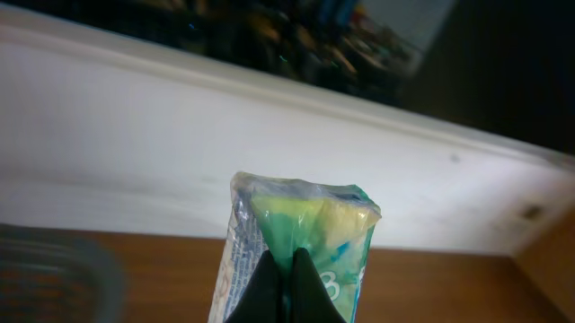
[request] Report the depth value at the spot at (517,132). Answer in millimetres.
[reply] 874
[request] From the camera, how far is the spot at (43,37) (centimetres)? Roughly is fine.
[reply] 38
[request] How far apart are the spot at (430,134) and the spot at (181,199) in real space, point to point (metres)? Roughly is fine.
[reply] 0.53
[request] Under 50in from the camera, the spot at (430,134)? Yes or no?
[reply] Yes
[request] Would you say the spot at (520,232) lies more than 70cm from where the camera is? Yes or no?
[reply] Yes
